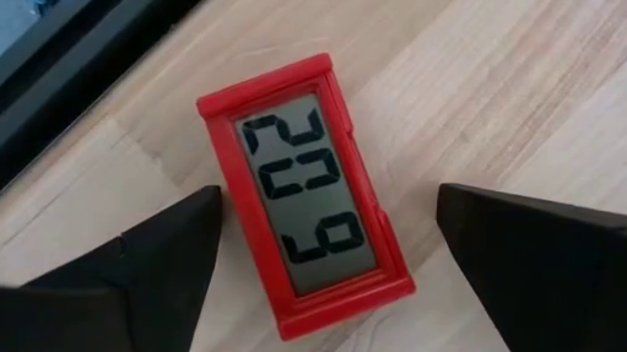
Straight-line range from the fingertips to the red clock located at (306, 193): 19 mm.
